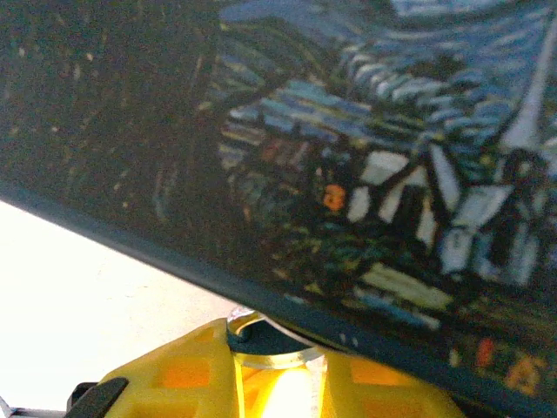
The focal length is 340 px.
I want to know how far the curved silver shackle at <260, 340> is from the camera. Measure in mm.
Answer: I'd say 82 millimetres.
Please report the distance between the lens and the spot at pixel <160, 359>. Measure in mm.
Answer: Estimated at 70 millimetres.
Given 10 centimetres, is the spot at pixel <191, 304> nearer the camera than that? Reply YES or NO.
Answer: NO.
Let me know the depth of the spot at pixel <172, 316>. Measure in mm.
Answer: Around 273 millimetres.
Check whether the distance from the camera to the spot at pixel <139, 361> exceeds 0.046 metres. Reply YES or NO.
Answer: YES.
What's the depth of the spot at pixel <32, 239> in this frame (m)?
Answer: Somewhere near 0.302 metres.
